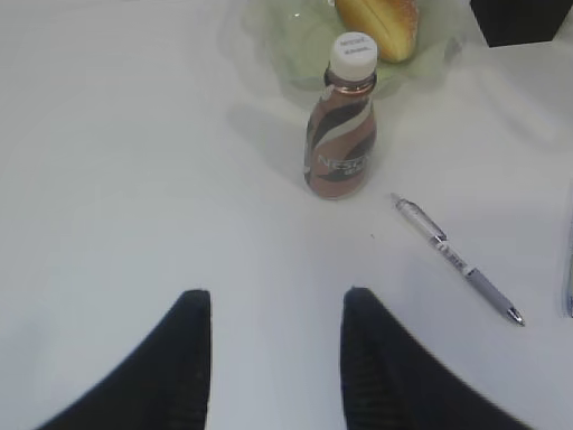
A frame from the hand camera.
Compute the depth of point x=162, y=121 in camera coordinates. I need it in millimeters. 537 millimeters
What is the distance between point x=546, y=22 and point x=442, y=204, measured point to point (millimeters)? 237 millimeters
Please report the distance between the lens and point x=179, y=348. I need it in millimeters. 92 millimeters
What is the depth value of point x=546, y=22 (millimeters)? 568 millimeters
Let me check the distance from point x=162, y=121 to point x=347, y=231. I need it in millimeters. 213 millimeters
